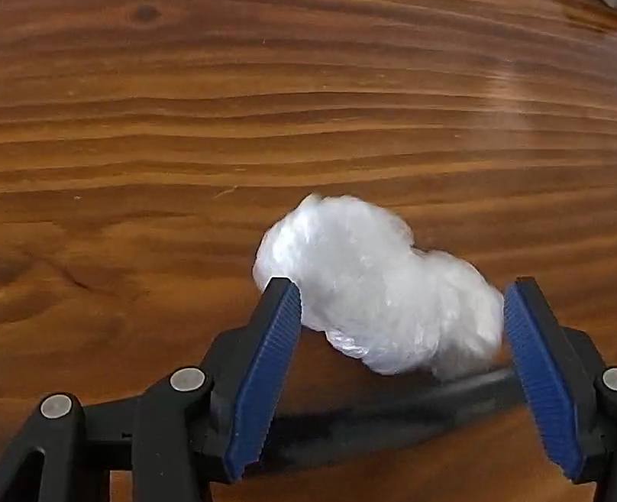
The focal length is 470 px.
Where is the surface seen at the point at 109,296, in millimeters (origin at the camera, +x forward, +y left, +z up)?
(147, 67, -17)

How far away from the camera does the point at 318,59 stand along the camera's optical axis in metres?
0.21

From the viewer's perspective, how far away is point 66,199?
15.7cm

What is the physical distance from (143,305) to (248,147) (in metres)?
0.08

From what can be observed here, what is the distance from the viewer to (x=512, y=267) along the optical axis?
18.3 cm

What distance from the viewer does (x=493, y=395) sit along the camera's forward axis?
0.14m

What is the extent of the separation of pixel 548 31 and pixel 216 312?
0.991 feet

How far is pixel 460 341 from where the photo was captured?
0.14m

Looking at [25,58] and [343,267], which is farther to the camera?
[25,58]

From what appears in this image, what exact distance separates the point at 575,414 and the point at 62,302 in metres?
0.15

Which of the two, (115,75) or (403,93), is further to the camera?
(403,93)

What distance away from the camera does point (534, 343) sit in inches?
3.42

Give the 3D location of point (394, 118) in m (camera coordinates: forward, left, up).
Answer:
(0.207, -0.039, 0.061)

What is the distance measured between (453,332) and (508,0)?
0.28 metres

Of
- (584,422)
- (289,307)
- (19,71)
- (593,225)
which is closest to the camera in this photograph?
(584,422)

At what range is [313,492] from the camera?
132mm

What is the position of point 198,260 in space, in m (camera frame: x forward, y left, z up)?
(0.159, 0.038, -0.004)

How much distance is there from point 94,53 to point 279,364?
170 mm

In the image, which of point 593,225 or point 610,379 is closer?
point 610,379

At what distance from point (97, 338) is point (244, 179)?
0.08 m

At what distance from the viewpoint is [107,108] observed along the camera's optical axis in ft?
0.58

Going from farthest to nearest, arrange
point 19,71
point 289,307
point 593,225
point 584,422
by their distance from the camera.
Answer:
point 593,225
point 19,71
point 289,307
point 584,422

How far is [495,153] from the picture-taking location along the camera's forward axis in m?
0.21
